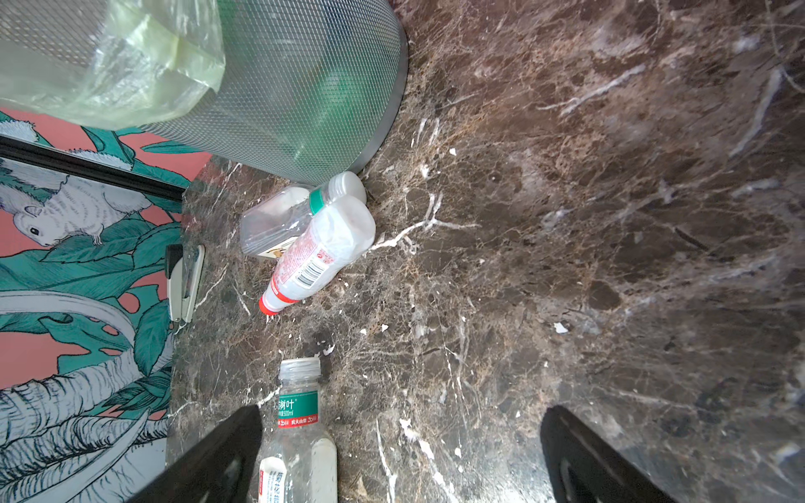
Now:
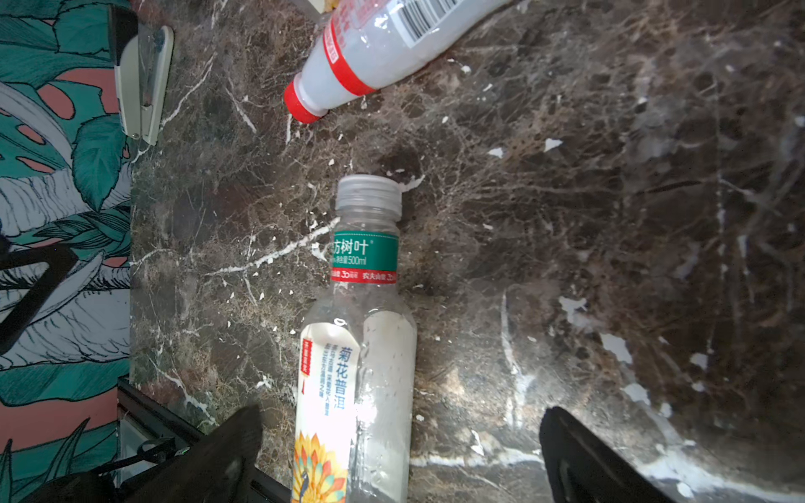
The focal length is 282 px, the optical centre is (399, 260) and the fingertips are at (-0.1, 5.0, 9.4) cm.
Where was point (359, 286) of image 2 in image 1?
[290, 429]
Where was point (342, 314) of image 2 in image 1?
[280, 449]
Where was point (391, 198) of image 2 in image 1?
[310, 369]
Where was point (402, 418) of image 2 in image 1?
out of view
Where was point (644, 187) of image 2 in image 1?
[421, 352]
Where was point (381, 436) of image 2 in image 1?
out of view
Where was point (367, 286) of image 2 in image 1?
[295, 428]
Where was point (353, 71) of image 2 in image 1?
[287, 297]
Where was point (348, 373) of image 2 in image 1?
[280, 490]
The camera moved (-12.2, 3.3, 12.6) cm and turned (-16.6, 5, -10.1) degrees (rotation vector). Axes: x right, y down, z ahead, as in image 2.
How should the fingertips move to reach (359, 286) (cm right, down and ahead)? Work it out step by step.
Same point in image 1: (290, 429)
Lens distortion: small
Corrected for the turn = (290, 429) rotated by (16.6, -5, 10.1) degrees = (255, 315)
Disparity in x = 255 - 359 = -104 px
Pixels from centre = 255 - 399 = -144 px
Depth = (focal length × move right - pixels from centre × move ahead) / disparity = (282 × (-12.2) - (-144) × 12.6) / (-104) = (-3440.4 - (-1814.4)) / (-104) = -1626 / (-104) = 15.6 cm
Right of the camera = (x - centre x) × depth / focal length = (359 - 399) × 15.6 / 282 = -2.2 cm
Down from the camera = (y - centre y) × depth / focal length = (286 - 260) × 15.6 / 282 = 1.4 cm
Offset = (right, down, depth) - fingertips = (-2.2, 1.4, 15.6) - (-0.1, 5.0, 9.4) = (-2.1, -3.6, 6.2) cm
Would the fingertips close on that exact spot? no
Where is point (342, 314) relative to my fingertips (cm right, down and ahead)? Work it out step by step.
Same point in image 1: (280, 449)
Lens distortion: small
Corrected for the turn = (280, 449) rotated by (16.6, -5, 10.1) degrees = (245, 330)
Disparity in x = 245 - 342 = -97 px
Pixels from centre = 245 - 399 = -154 px
Depth = (focal length × move right - pixels from centre × move ahead) / disparity = (282 × (-12.2) - (-154) × 12.6) / (-97) = (-3440.4 - (-1940.4)) / (-97) = -1500 / (-97) = 15.5 cm
Right of the camera ≈ -3.1 cm
Down from the camera ≈ 2.7 cm
Offset = (right, down, depth) - fingertips = (-3.1, 2.7, 15.5) - (-0.1, 5.0, 9.4) = (-3.0, -2.3, 6.1) cm
Would the fingertips close on that exact spot? no
